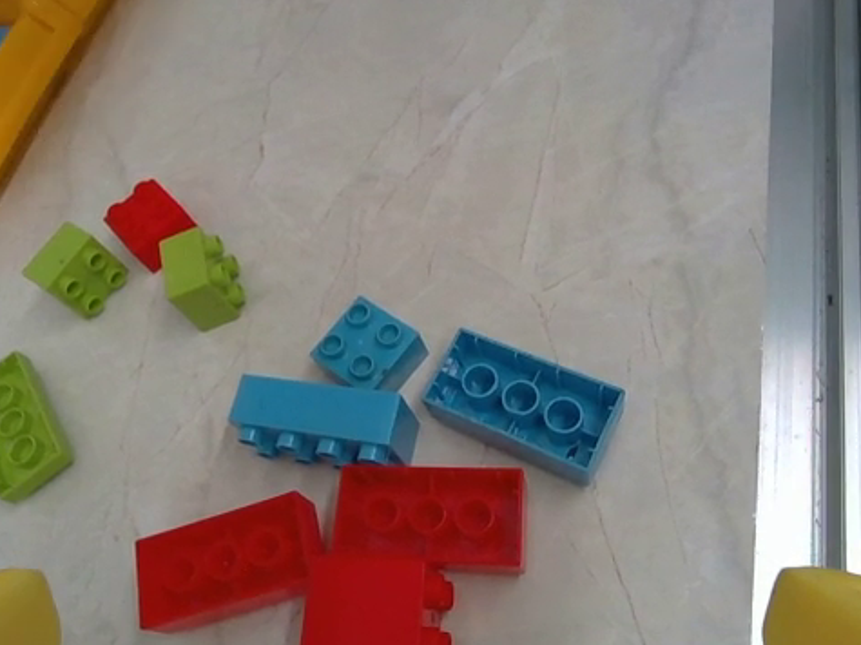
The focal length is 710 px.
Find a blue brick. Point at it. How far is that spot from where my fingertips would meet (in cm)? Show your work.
Where the fingertips would meet: pixel (410, 608), depth: about 9.3 cm
Blue brick: pixel (517, 401), depth: about 25.5 cm
Forward = object depth - fingertip depth = 25.5 - 9.3 = 16.2 cm
Right of the fingertips: about 4.0 cm
Down from the fingertips: about -1.3 cm
Straight-line distance = sqrt(forward^2 + right^2 + down^2) = sqrt(16.2^2 + 4.0^2 + (-1.3)^2) = 16.7 cm
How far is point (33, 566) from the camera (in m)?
0.288
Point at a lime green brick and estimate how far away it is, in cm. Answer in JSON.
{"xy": [26, 450], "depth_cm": 30.5}
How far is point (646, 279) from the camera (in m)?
0.281
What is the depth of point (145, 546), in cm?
25.5
